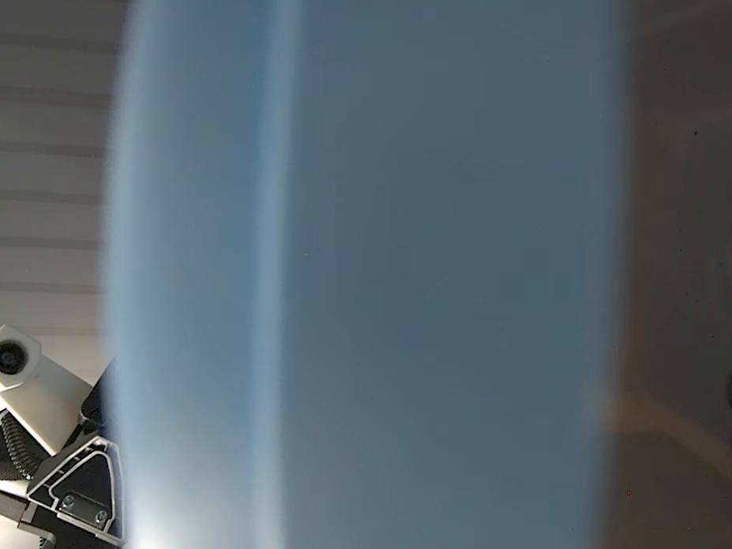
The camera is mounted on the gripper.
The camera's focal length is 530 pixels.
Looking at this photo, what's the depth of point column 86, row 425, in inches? Its depth is about 13.8 in.
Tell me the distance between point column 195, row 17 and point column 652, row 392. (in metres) Somewhere around 0.392 m.
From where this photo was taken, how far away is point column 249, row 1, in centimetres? Around 6.0 cm.
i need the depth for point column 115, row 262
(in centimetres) I'd estimate 6.9 cm.
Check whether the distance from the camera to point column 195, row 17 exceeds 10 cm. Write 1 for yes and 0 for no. 0
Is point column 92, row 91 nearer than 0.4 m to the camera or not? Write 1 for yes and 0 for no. 0
